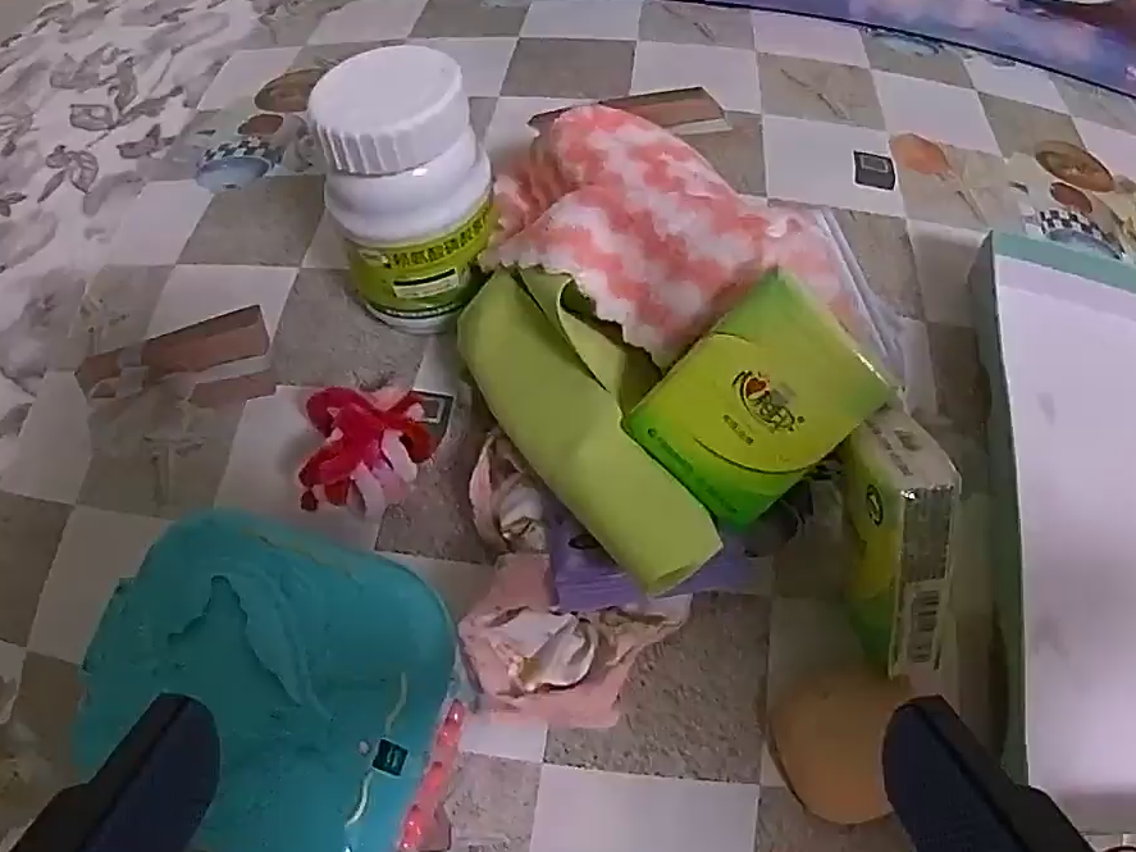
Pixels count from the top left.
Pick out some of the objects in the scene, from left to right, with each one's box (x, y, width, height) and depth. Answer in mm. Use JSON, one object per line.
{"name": "brown oval object", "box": [254, 65, 73, 49], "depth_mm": 394}
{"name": "white pill bottle", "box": [309, 44, 183, 287], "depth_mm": 235}
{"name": "green cloth", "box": [458, 270, 263, 323], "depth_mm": 235}
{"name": "pink checkered cloth", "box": [484, 105, 389, 261], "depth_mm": 223}
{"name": "purple package", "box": [548, 504, 206, 108], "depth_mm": 223}
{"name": "green tissue pack", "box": [625, 269, 269, 256], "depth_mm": 203}
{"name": "brown oval object", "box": [768, 664, 144, 160], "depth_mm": 217}
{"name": "green tissue pack", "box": [841, 405, 120, 270], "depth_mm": 181}
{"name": "brown oval object", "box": [890, 133, 63, 44], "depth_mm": 343}
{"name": "brown oval object", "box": [1035, 141, 81, 52], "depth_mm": 341}

